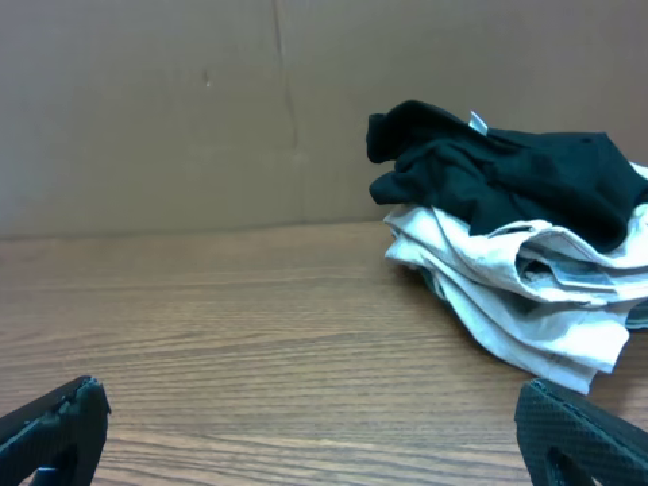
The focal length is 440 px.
Prompt: Which one's further back, the surface at (251, 180) or the surface at (432, 191)?
Response: The surface at (251, 180)

Prompt: i need the depth for the surface at (11, 184)
Response: About 26.5 inches

Prompt: Which is closer: the surface at (390, 257), the surface at (141, 177)?
Response: The surface at (390, 257)

Prompt: Camera-to-surface at (601, 126) range?
Response: About 21.3 inches

Prompt: Does the surface at (245, 292) fall at a range of less than 14 inches from the camera? (Y/N)
Response: N

